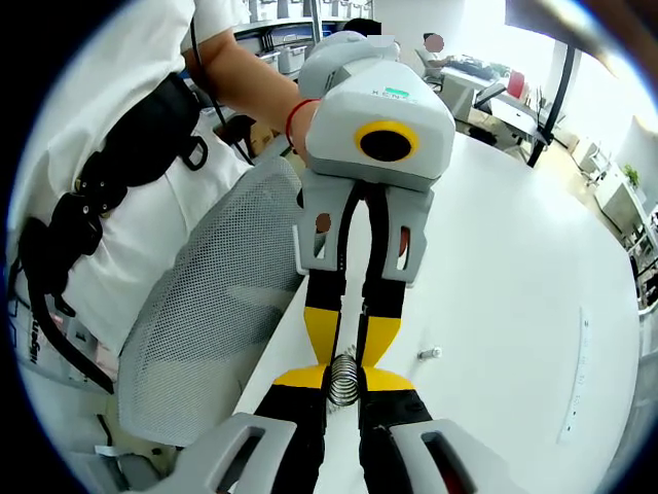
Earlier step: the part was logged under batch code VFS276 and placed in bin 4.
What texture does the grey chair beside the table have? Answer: A fine mesh with small holes
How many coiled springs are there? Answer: There is one coiled spring.
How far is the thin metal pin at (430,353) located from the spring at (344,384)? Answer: 16.4 centimetres
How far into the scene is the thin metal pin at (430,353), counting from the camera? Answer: 21.7 centimetres
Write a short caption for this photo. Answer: Two grippers meet tip to tip over a white table in a bright workspace.
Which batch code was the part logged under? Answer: VFS276
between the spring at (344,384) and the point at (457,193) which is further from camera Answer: The point at (457,193)
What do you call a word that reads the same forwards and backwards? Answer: A word that reads the same both ways is called a palindrome.
